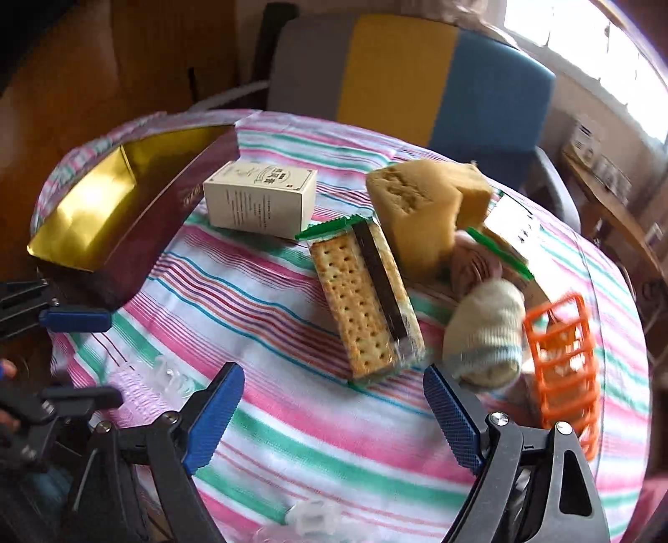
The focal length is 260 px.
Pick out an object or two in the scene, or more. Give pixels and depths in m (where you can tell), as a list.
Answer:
- orange rack (560, 368)
- white carton (261, 200): 0.198 m
- cracker packet (363, 301): 0.150 m
- yellow sponge (417, 200): 0.162 m
- rolled sock (484, 334): 0.139 m

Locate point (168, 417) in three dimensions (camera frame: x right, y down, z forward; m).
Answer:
(-0.055, 0.042, 0.066)

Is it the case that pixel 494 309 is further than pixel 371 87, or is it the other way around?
pixel 371 87

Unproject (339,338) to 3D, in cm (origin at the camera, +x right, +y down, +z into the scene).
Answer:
(0.4, 3.1, 17.6)

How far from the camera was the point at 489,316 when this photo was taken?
0.142 m

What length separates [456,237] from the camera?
0.192 meters

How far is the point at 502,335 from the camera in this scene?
130mm

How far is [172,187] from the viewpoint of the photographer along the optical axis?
0.198 m

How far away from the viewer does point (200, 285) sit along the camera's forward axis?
19.2cm

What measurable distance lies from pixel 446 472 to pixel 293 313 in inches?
6.11

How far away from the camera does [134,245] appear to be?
167mm

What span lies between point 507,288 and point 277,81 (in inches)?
47.48

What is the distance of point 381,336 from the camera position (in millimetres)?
149

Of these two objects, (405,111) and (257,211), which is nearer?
(257,211)

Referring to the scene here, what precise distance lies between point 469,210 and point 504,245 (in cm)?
8.1

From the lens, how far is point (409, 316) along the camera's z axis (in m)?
0.151

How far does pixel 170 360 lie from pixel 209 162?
227 mm

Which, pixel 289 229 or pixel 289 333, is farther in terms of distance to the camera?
pixel 289 229
